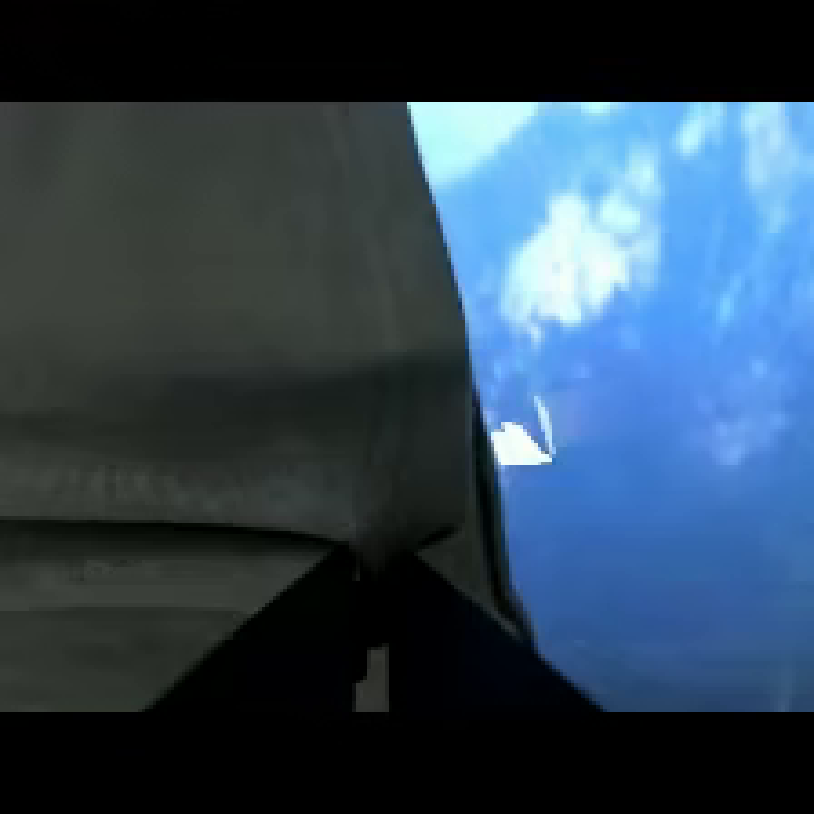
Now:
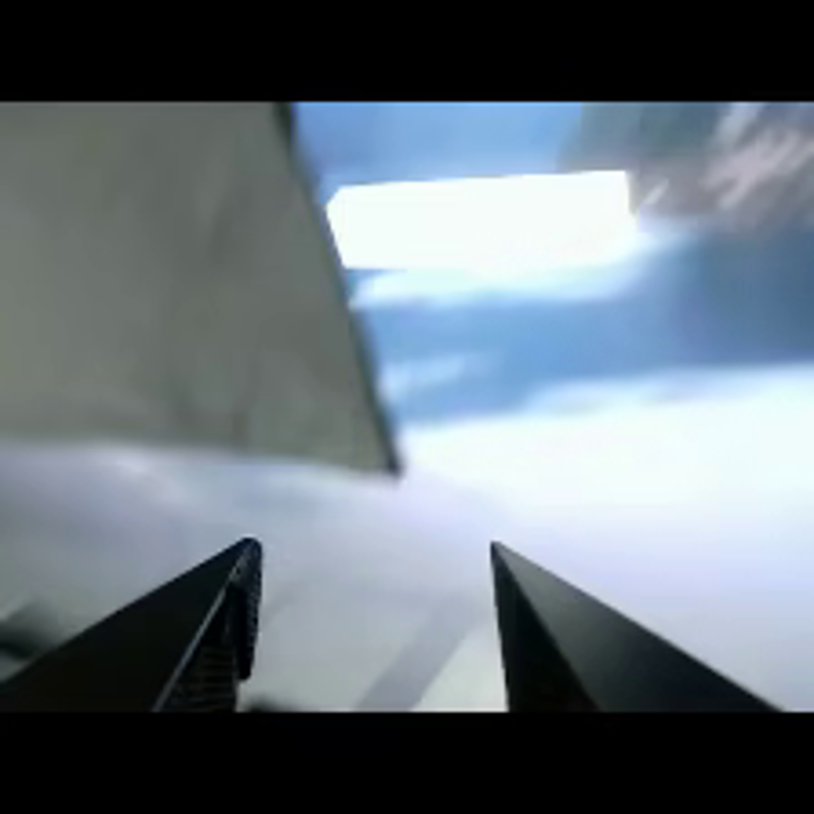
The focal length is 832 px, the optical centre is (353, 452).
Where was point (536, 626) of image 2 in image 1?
on the gripper
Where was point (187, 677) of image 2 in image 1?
on the gripper
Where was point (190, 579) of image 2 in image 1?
on the gripper
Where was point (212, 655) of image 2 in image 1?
on the gripper
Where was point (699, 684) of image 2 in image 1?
on the gripper
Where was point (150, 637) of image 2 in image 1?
on the gripper
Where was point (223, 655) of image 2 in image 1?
on the gripper
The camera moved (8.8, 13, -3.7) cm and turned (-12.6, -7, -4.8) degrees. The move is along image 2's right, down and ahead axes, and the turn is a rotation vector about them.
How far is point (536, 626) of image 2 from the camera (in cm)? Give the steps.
In image 1: it moves with the camera, so can't triangulate
Estimated depth ≈ 13.2 cm
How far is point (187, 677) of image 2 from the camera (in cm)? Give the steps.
In image 1: it moves with the camera, so can't triangulate
Estimated depth ≈ 12.1 cm
